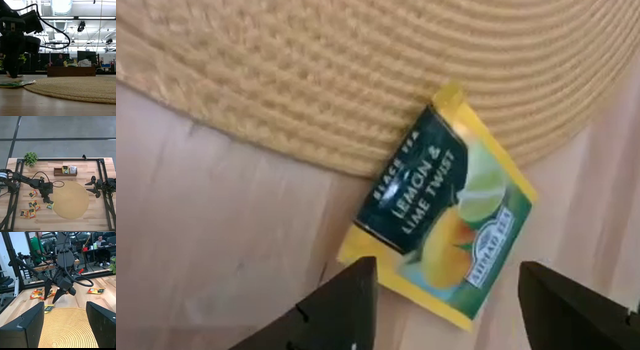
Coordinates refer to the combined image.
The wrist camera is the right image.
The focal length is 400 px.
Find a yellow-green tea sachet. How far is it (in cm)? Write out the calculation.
Pixel: (439, 209)
Endpoints: (401, 294), (489, 132)
Span in pixels = √((489 − 401)² + (294 − 132)²) = 184 px
Real span ≈ 6.3 cm
Depth = focal length × real span / span in pixels = 400 × 6.3 / 184 = 13.7 cm
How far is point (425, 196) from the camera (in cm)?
12.6
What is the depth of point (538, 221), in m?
0.18
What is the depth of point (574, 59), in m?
0.18
